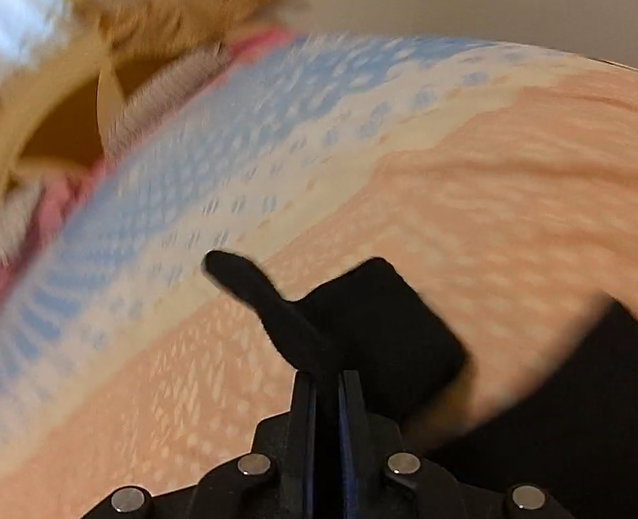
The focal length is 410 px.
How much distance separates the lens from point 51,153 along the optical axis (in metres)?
1.445

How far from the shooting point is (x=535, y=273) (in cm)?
20.0

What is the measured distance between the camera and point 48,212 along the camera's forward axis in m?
1.220

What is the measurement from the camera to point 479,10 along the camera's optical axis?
115.9 centimetres

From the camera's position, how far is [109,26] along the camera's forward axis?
4.279ft

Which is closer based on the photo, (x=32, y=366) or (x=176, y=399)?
(x=176, y=399)

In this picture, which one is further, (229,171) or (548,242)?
(229,171)

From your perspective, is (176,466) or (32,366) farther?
(32,366)

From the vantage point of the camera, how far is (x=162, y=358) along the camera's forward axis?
358 mm

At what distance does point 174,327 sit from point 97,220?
2.151ft

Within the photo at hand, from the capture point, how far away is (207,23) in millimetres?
1429

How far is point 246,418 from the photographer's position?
250 millimetres

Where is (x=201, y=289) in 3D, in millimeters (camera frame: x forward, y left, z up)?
(403, 119, -29)

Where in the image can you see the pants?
(375, 323)

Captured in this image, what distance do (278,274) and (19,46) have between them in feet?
5.799

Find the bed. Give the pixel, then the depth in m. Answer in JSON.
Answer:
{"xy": [548, 190], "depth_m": 0.233}

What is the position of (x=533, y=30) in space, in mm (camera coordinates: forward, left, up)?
(1034, -683, 742)

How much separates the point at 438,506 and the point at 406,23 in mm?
1918

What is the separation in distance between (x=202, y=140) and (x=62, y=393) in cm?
55.4
